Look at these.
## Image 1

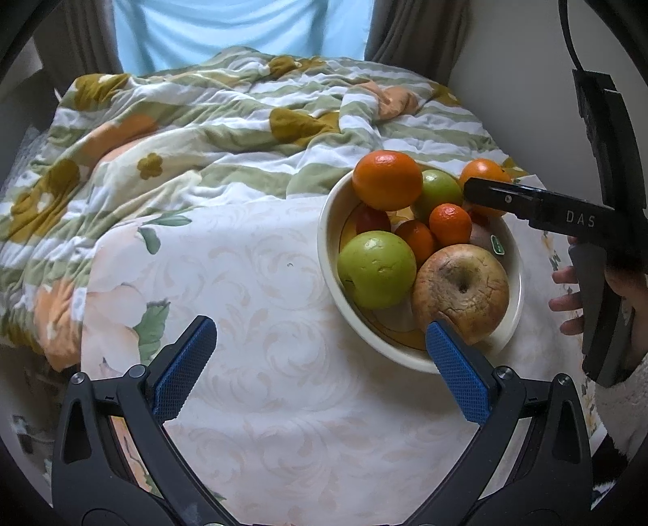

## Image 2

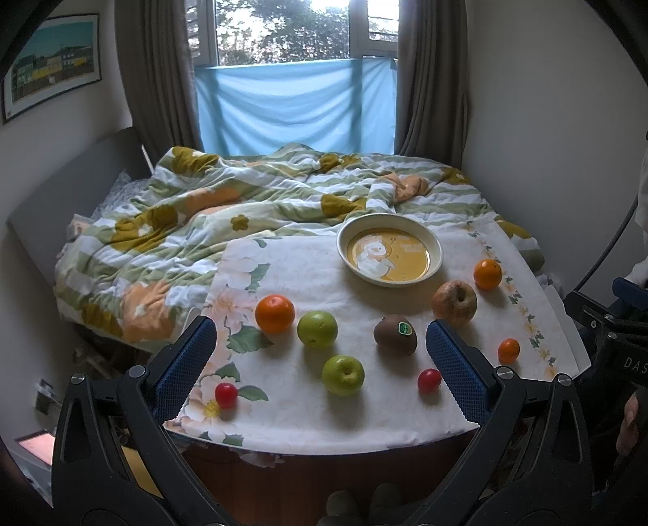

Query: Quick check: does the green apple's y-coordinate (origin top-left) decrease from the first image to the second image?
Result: no
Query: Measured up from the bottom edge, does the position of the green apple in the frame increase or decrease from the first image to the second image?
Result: decrease
